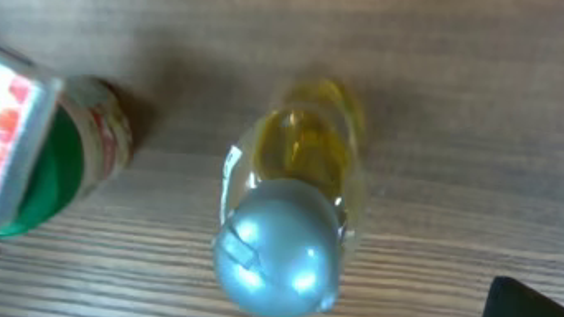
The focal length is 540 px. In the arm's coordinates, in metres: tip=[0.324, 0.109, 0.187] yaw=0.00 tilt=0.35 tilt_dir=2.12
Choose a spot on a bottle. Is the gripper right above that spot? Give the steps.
Bottle: at (292, 195)
Going straight down, the gripper lands at: (260, 235)
Gap right in the picture ≈ 0.007 m
Gap up in the picture ≈ 0.007 m
Picture right, in the arm's axes = (cos(yaw), sin(yaw)) = (cos(0.00), sin(0.00)) = (1.000, 0.000)
Picture up, in the arm's axes = (-sin(yaw), cos(yaw)) = (0.000, 1.000)
Move = gap right × picture right + gap up × picture up = 0.007 × (1.000, 0.000) + 0.007 × (0.000, 1.000) = (0.007, 0.007) m
Goal = tip + move = (0.324, 0.109) + (0.007, 0.007) = (0.331, 0.116) m
Distance to move = √(0.007² + 0.007²) = 0.010 m
Lined up (within 0.02 m)? 0.010 < 0.02, so yes
